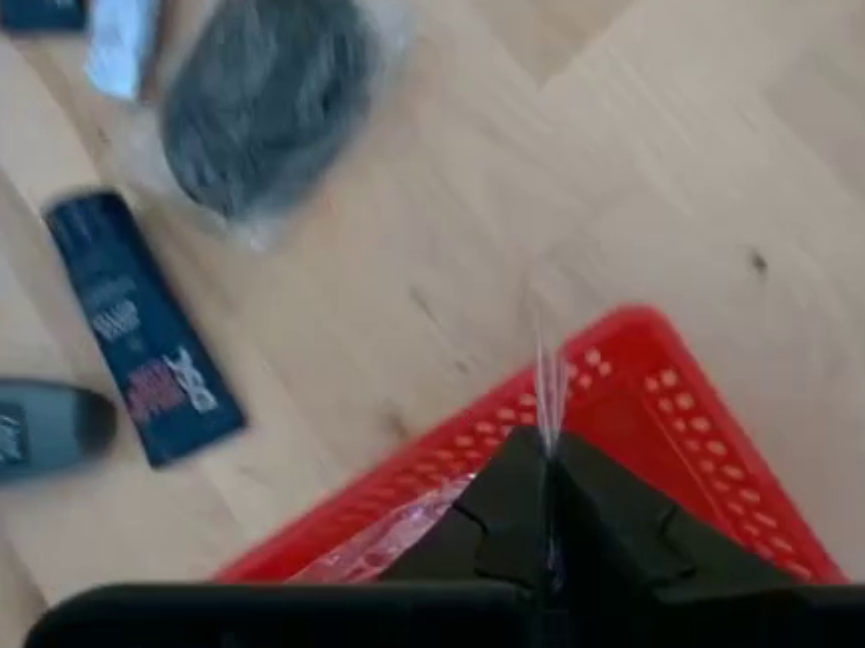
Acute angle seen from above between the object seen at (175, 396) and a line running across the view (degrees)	65°
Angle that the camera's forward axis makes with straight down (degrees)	18°
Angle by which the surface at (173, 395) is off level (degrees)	15°
